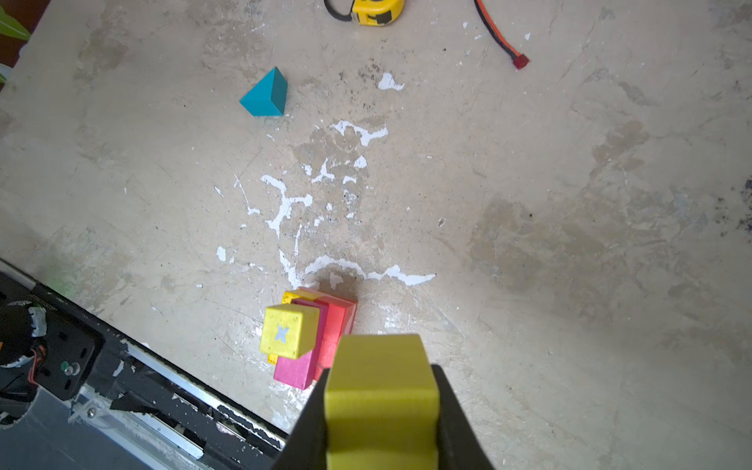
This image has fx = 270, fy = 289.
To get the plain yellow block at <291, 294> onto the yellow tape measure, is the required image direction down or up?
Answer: up
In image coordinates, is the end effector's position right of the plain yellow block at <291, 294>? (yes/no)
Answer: Yes
